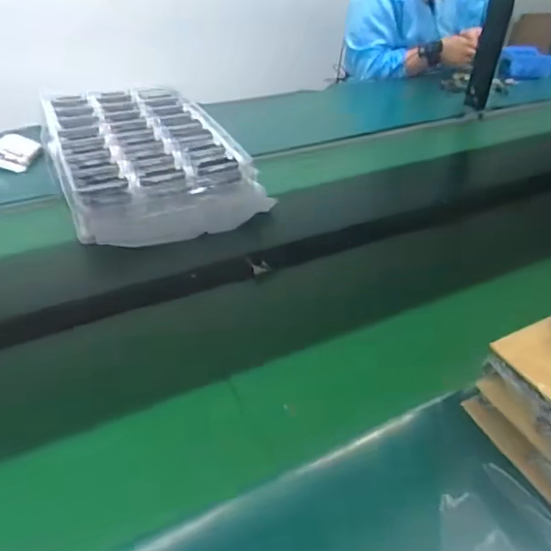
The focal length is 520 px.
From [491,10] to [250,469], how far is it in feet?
3.433

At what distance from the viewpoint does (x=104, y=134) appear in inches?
37.06

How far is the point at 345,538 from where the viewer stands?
17.09 inches

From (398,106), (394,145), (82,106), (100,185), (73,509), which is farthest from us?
(398,106)

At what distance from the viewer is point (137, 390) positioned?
1.831 feet

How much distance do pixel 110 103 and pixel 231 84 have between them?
0.841m

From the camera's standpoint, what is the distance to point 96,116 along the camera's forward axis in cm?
100.8

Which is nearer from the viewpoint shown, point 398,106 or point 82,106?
point 82,106

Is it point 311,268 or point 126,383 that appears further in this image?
point 311,268

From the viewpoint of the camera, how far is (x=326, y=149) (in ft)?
3.991

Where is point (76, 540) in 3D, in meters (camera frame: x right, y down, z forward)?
(-0.194, 0.258, 0.507)

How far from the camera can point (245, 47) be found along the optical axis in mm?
1790

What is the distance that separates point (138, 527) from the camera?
1.689ft

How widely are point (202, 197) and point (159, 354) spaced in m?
0.340

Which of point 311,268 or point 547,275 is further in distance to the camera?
point 547,275

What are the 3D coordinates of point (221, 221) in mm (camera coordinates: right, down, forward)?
(-88, -88, 847)

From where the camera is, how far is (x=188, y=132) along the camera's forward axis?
3.133 feet

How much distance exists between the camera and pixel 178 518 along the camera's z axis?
20.29 inches

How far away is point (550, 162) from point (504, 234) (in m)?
0.194

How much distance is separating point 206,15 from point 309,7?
0.351m

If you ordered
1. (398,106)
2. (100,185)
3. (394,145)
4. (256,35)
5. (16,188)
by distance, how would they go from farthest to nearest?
(256,35), (398,106), (394,145), (16,188), (100,185)

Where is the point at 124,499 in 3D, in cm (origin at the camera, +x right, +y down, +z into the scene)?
(-15.2, 22.5, 52.3)

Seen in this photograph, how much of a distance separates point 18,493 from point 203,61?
1627 millimetres
